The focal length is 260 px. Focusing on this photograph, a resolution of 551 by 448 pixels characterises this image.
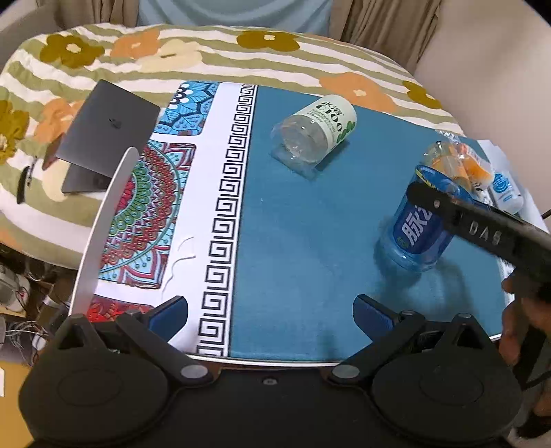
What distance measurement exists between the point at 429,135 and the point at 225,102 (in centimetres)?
38.2

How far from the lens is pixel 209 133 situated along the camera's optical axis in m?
0.306

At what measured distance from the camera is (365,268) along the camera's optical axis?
0.821 feet

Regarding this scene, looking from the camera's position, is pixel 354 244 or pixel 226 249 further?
pixel 354 244

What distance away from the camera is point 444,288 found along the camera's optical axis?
0.252 meters

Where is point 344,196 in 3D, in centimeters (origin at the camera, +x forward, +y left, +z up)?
(28.8, -8.7, 5.0)

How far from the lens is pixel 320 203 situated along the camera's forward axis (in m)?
0.279

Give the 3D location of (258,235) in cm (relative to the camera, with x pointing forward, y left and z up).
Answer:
(25.1, 1.2, 0.4)

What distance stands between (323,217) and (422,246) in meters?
0.110

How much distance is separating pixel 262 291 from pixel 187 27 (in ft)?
3.986

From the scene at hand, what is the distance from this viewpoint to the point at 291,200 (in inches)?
10.84

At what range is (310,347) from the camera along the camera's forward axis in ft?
0.680

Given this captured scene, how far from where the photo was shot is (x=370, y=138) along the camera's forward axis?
1.152 feet

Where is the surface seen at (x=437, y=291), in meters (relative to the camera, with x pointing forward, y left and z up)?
(0.249, -0.194, -0.061)

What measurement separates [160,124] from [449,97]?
4.352 ft

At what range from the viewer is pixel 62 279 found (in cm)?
61.4

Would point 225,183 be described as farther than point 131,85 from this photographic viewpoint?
No

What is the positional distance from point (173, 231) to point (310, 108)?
202 mm

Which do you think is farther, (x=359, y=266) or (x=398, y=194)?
(x=398, y=194)

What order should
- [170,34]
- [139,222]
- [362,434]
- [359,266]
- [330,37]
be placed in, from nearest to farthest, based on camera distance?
[362,434]
[139,222]
[359,266]
[170,34]
[330,37]

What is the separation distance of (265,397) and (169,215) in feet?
0.741

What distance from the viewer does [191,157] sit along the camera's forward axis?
0.284 m

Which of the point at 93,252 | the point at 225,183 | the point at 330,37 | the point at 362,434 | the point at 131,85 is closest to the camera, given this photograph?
the point at 362,434
